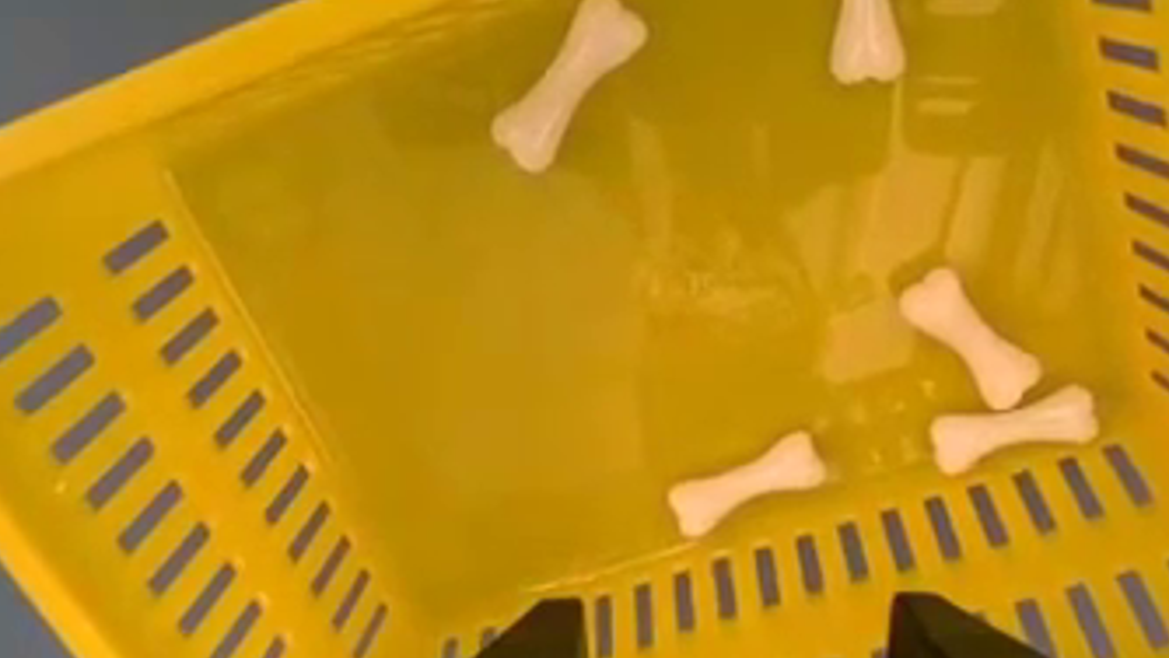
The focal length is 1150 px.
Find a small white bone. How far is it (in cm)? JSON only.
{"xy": [603, 43], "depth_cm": 14.8}
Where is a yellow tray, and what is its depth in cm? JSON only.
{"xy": [306, 376], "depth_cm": 17.7}
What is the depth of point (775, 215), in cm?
16.3
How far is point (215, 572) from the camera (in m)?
0.158
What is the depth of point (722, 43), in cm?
15.1
